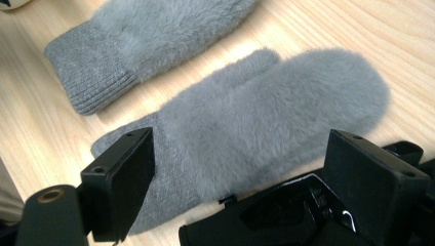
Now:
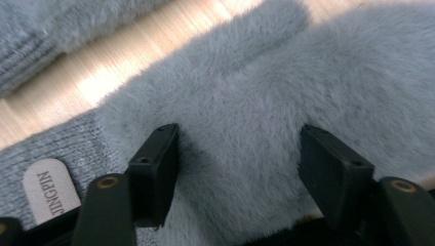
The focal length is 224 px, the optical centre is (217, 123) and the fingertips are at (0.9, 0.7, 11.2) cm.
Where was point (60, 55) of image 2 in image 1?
[135, 85]
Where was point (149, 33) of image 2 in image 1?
[187, 71]
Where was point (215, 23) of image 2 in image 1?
[226, 64]
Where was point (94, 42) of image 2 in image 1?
[154, 78]
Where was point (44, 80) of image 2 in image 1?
[122, 101]
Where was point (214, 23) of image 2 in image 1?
[226, 64]
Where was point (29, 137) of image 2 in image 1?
[111, 132]
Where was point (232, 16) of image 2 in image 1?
[236, 60]
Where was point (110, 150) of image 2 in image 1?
[167, 131]
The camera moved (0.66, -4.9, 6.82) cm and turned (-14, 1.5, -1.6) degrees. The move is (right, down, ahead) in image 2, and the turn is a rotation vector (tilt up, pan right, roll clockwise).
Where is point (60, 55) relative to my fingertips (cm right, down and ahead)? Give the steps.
Same point in image 1: (135, 85)
Lens distortion: small
Without the rotation = (135, 85) rotated by (14, -1.5, 1.6) degrees = (124, 22)
Parallax in x = 124 - 60 = 64 px
Pixels from centre = 124 - 217 = -93 px
Depth = (focal length · move right - pixels from centre · move ahead) / parallax = (224 · 0.66 - (-93) · 6.82) / 64 = (147.84 - (-634.26)) / 64 = 782.1 / 64 = 12.2 cm
Right of the camera = (x - centre x) · depth / focal length = (60 - 217) · 12.2 / 224 = -8.6 cm
Down from the camera = (y - centre y) · depth / focal length = (55 - 123) · 12.2 / 224 = -3.7 cm
Offset = (right, down, depth) - fingertips = (-8.6, -3.7, 12.2) - (0.9, 0.7, 11.2) = (-9.5, -4.4, 1.0) cm
Would closing now pinch that exact spot? no
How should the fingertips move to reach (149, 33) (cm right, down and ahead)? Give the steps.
Same point in image 1: (187, 71)
Lens distortion: small
Without the rotation = (187, 71) rotated by (14, -1.5, 1.6) degrees = (180, 7)
Parallax in x = 180 - 149 = 31 px
Pixels from centre = 180 - 217 = -37 px
Depth = (focal length · move right - pixels from centre · move ahead) / parallax = (224 · 0.66 - (-37) · 6.82) / 31 = (147.84 - (-252.34)) / 31 = 400.18 / 31 = 12.9 cm
Right of the camera = (x - centre x) · depth / focal length = (149 - 217) · 12.9 / 224 = -3.9 cm
Down from the camera = (y - centre y) · depth / focal length = (33 - 123) · 12.9 / 224 = -5.2 cm
Offset = (right, down, depth) - fingertips = (-3.9, -5.2, 12.9) - (0.9, 0.7, 11.2) = (-4.8, -5.9, 1.7) cm
Would closing now pinch that exact spot? no
